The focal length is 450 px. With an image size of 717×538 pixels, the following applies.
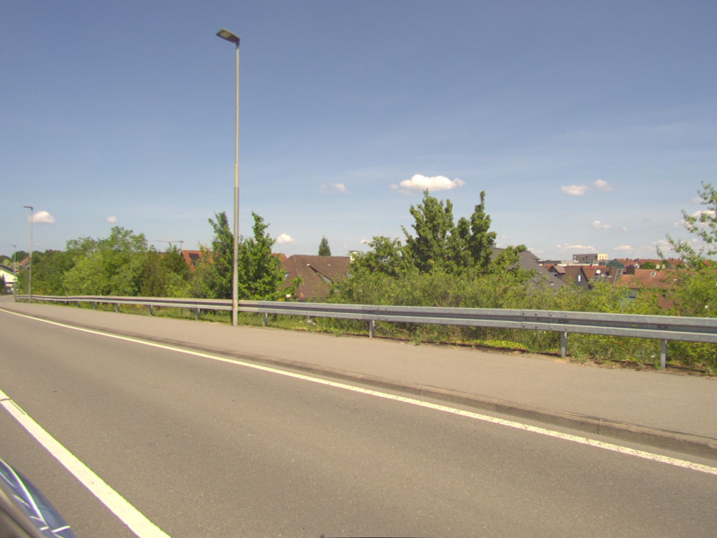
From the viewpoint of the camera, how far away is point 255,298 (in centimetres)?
1498

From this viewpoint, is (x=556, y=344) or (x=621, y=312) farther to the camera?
(x=556, y=344)

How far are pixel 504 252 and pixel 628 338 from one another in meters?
7.26

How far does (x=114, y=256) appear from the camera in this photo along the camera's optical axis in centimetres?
2682

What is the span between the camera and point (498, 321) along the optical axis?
730cm

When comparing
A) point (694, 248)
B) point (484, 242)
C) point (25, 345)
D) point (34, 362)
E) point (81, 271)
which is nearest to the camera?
point (34, 362)

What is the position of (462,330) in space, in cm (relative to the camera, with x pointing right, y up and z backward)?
(204, -117, -868)

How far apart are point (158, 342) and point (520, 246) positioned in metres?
11.0

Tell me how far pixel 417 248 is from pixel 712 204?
842cm

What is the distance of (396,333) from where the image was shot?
33.3 feet

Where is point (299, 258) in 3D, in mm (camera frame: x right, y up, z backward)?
(-5561, 1011, -42797)

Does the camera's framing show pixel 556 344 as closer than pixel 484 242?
Yes

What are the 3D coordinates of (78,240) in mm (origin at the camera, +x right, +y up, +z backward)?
(-21860, 2171, -36099)

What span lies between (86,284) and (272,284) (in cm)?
1765

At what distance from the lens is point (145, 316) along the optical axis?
59.5 feet

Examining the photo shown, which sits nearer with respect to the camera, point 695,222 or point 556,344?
point 556,344

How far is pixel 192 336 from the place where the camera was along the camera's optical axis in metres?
11.1

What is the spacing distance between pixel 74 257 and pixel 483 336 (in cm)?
3480

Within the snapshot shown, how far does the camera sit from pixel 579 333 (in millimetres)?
6980

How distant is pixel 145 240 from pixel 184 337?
20.5m

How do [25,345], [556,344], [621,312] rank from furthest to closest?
1. [25,345]
2. [556,344]
3. [621,312]

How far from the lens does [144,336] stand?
11467 mm

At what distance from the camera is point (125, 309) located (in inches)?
835
